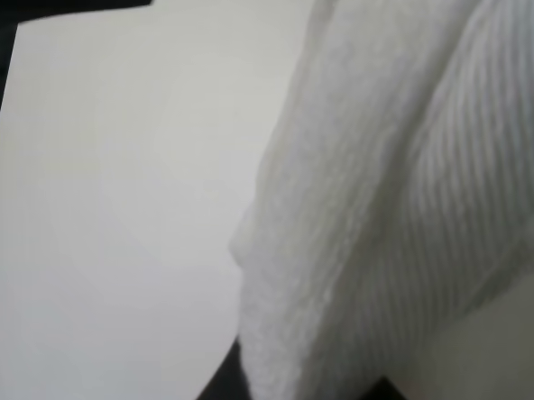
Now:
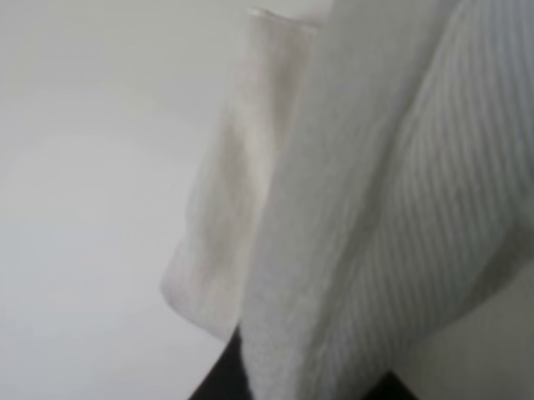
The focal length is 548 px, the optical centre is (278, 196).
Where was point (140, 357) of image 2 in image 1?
[232, 274]
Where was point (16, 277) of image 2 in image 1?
[137, 186]
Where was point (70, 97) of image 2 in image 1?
[183, 13]
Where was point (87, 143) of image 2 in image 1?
[196, 62]
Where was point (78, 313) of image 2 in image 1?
[184, 226]
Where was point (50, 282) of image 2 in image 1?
[163, 194]
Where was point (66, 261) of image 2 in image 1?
[176, 176]
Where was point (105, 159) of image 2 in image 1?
[210, 78]
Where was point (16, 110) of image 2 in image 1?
[139, 26]
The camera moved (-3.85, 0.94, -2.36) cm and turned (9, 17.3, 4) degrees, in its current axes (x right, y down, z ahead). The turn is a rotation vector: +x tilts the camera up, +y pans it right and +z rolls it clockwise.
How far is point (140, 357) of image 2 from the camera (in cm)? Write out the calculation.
In image 1: (232, 274)
Lens distortion: small
With the camera's turn undone = (232, 274) rotated by (-9, -17.3, -4) degrees = (60, 384)
Parallax in x = 60 − 140 = -80 px
Pixels from centre = 60 − 278 = -218 px
Depth = (focal length × move right − pixels from centre × move ahead) / parallax = (548 × (-3.85) − (-218) × (-2.36)) / (-80) = (-2109.8 − 514.48) / (-80) = -2624.28 / (-80) = 32.8 cm
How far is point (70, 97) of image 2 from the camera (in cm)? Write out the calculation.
In image 1: (183, 13)
Lens distortion: small
With the camera's turn undone = (183, 13) rotated by (-9, -17.3, -4) degrees = (-6, 104)
Parallax in x = -6 − 70 = -76 px
Pixels from centre = -6 − 278 = -284 px
Depth = (focal length × move right − pixels from centre × move ahead) / parallax = (548 × (-3.85) − (-284) × (-2.36)) / (-76) = (-2109.8 − 670.24) / (-76) = -2780.04 / (-76) = 36.6 cm
